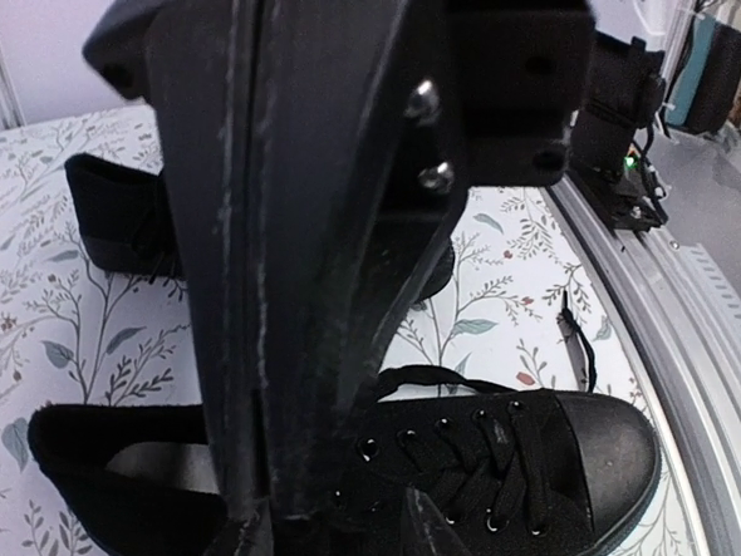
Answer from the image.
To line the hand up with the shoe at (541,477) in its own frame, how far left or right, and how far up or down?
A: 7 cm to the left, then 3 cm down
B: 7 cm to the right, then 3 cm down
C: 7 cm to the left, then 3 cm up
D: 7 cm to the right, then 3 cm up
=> B
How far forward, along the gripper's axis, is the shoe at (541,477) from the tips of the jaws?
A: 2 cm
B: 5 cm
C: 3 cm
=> C
